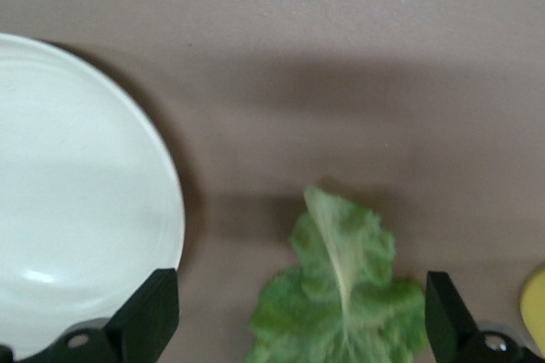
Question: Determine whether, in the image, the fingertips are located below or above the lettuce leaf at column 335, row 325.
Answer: above

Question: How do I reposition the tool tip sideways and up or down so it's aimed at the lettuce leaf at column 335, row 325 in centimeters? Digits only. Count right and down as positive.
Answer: (1.2, 7.2)

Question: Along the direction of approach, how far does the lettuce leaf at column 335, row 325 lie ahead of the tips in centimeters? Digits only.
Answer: 8.7

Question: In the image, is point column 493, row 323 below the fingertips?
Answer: yes

